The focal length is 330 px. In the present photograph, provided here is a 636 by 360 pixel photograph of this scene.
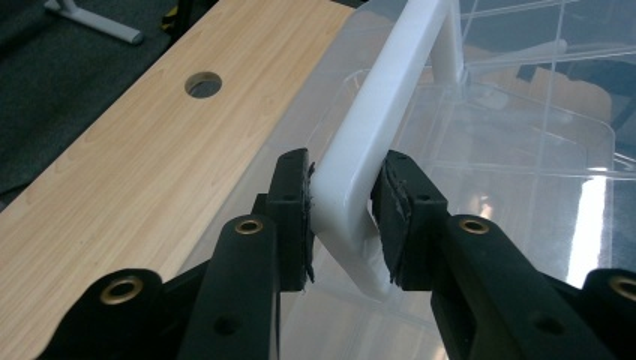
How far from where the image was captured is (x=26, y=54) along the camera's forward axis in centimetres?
135.4

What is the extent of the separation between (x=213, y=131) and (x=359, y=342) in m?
0.288

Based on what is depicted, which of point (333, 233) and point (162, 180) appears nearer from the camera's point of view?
point (333, 233)

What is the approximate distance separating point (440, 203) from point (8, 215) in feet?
1.467

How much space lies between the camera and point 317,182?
0.099m

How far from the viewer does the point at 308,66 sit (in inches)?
18.20

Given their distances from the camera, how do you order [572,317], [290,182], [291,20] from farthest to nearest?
[291,20] → [290,182] → [572,317]

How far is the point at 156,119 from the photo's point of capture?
1.345ft

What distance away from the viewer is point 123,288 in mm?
62

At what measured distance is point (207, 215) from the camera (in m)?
0.351

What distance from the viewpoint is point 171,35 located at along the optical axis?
4.730ft

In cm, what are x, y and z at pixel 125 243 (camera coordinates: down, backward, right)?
(6.6, -33.3, -19.8)

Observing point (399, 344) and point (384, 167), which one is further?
point (399, 344)

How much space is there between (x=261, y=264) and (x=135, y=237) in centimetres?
32.9

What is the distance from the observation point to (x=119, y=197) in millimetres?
357

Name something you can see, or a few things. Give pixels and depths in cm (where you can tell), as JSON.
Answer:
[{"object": "handle", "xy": [375, 128], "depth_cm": 10.7}, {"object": "lid", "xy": [510, 141]}]

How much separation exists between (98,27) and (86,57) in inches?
6.11

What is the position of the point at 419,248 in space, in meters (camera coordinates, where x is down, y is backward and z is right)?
(0.017, -0.083, 0.026)
